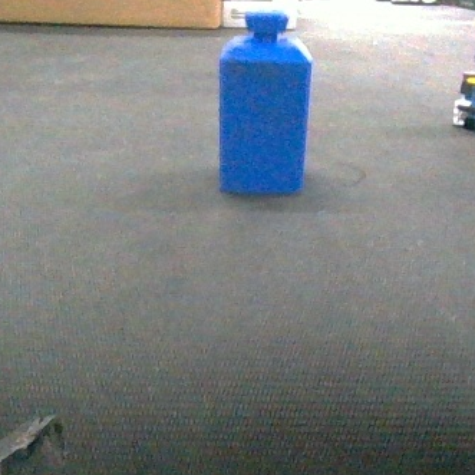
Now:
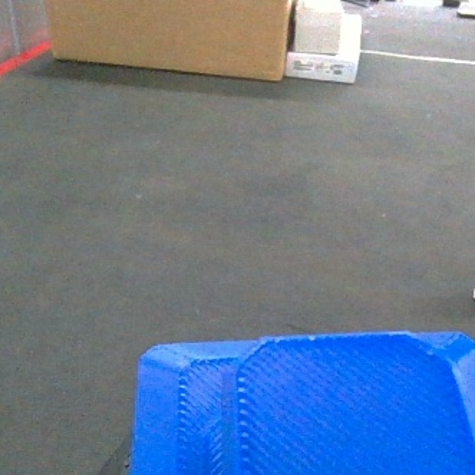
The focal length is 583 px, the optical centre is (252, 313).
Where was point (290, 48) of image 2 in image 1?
out of view
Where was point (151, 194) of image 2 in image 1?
[74, 83]
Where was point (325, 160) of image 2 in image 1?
hidden
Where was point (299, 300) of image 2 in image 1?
hidden
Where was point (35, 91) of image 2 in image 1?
out of view
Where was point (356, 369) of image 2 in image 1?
moved
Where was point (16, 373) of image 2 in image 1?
out of view
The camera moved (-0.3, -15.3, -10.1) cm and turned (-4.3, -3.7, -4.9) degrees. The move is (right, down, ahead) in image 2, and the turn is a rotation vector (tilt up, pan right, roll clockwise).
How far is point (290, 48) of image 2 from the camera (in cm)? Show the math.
Same point in image 1: out of view, so can't triangulate
Estimated depth ≈ 114.3 cm
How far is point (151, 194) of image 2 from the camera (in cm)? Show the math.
Same point in image 1: (74, 83)
Lens distortion: small
Corrected for the turn = (74, 83) rotated by (4.3, 3.7, 4.9) degrees = (131, 22)
Parallax in y = 22 - 194 = -172 px
Pixels from centre = 22 - 313 = -291 px
Depth = (focal length × move down - pixels from centre × move ahead) / parallax = (583 × (-15.3) - (-291) × (-10.1)) / (-172) = (-8919.9 - 2939.1) / (-172) = -11859 / (-172) = 68.9 cm
